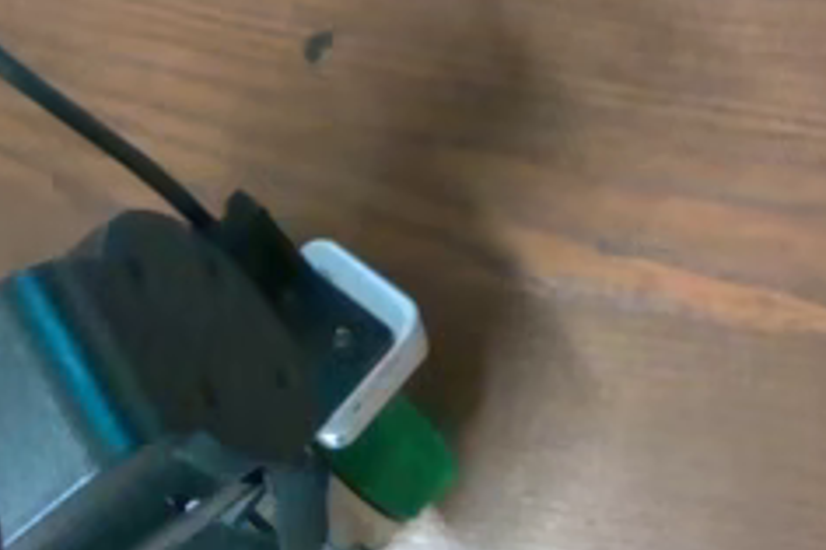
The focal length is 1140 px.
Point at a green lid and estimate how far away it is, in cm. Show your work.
Pixel: (390, 457)
Edges: (364, 504), (435, 432)
Size in the image = sqrt((435 - 364)^2 + (504 - 432)^2) = 101 px
Physical size: about 3.3 cm
Distance from the camera = focal length * physical size / size in the image = 1140 * 3.3 / 101 = 37.2 cm
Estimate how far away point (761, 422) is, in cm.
42.1
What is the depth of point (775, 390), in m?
0.423
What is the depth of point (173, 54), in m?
0.477
